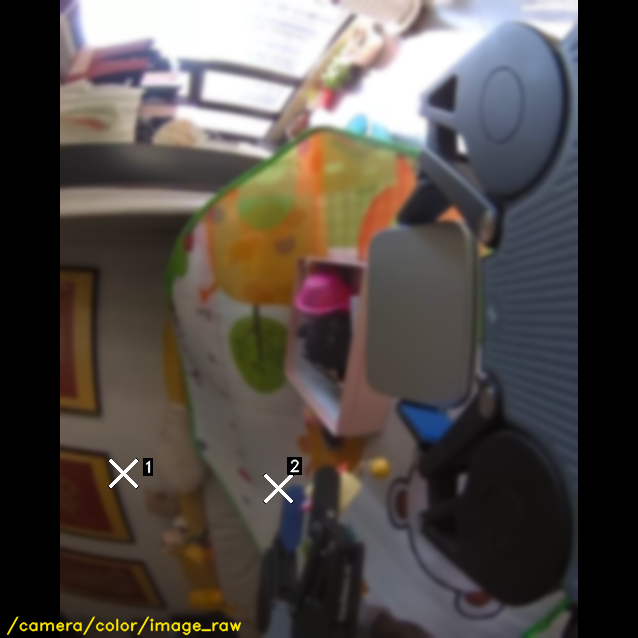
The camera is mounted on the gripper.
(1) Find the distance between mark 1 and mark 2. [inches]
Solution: Estimated: 43.9 in.
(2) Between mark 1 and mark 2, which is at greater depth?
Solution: Mark 1 lies farther out.
